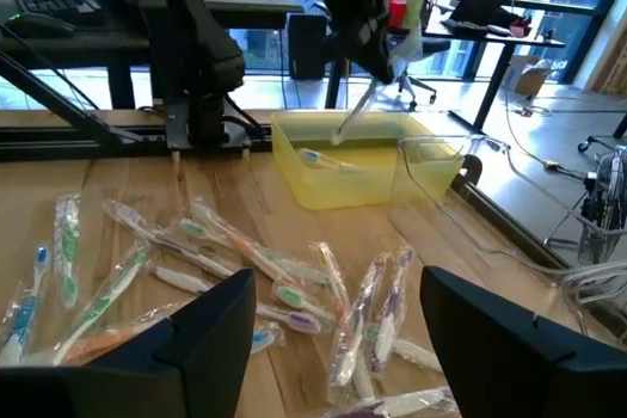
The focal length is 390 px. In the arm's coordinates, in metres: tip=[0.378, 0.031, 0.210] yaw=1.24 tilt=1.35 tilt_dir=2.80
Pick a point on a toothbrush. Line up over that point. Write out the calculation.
Toothbrush: pixel (12, 351)
Where the gripper would land: below the picture
Error right in the picture ≈ -0.225 m
Error up in the picture ≈ 0.104 m
Picture right, in the arm's axes = (cos(yaw), sin(yaw)) = (cos(1.24), sin(1.24)) = (0.325, 0.946)
Picture up, in the arm's axes = (-sin(yaw), cos(yaw)) = (-0.946, 0.325)
Move = error right · picture right + error up · picture up = -0.225 · (0.325, 0.946) + 0.104 · (-0.946, 0.325) = (-0.172, -0.179) m
Goal = tip + move = (0.378, 0.031) + (-0.172, -0.179) = (0.206, -0.148) m
Length of the move = √((-0.172)² + (-0.179)²) = 0.248 m
Lined up before the move (within 0.02 m)? 0.248 ≥ 0.02, so no
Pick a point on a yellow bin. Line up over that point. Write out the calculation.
Yellow bin: pixel (329, 189)
Where the gripper would land: below the picture
Error right in the picture ≈ 0.025 m
Error up in the picture ≈ 0.359 m
Picture right, in the arm's axes = (cos(yaw), sin(yaw)) = (cos(1.24), sin(1.24)) = (0.325, 0.946)
Picture up, in the arm's axes = (-sin(yaw), cos(yaw)) = (-0.946, 0.325)
Move = error right · picture right + error up · picture up = 0.025 · (0.325, 0.946) + 0.359 · (-0.946, 0.325) = (-0.331, 0.140) m
Goal = tip + move = (0.378, 0.031) + (-0.331, 0.140) = (0.047, 0.171) m
Length of the move = √((-0.331)² + 0.140²) = 0.359 m
Lined up before the move (within 0.02 m)? 0.359 ≥ 0.02, so no
